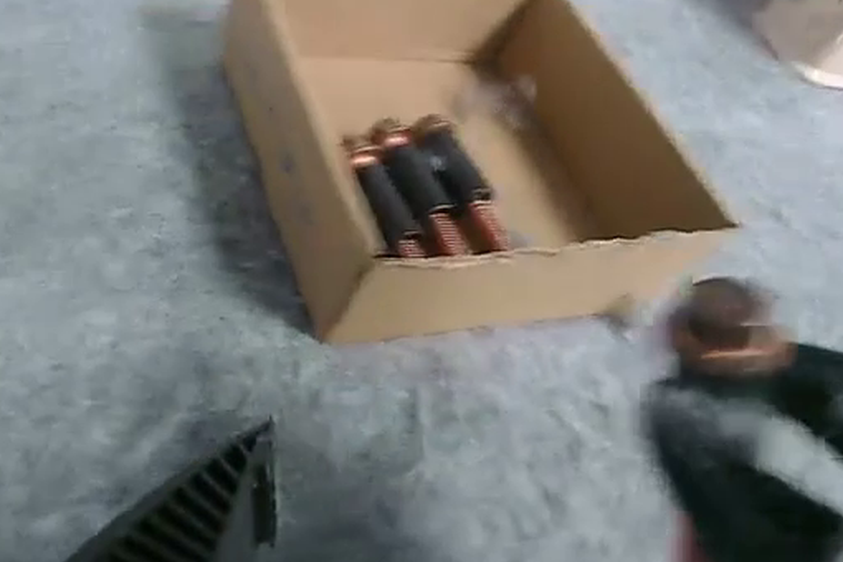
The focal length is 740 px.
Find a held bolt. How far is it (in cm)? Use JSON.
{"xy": [719, 326], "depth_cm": 12.5}
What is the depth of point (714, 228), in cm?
27.3
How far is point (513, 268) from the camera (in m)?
0.236
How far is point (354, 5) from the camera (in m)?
0.321
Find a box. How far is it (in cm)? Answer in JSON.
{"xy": [290, 128], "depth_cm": 25.7}
